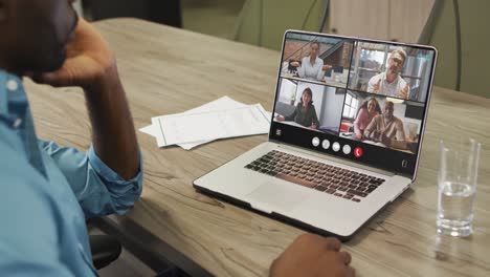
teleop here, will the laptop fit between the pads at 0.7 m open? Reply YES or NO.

YES

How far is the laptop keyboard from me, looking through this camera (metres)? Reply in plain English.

1.73 m or so.

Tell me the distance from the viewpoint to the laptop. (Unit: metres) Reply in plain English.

The camera is 1.77 m from the laptop.

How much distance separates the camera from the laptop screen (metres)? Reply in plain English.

1.74 m or so.

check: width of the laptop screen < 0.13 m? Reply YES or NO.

NO

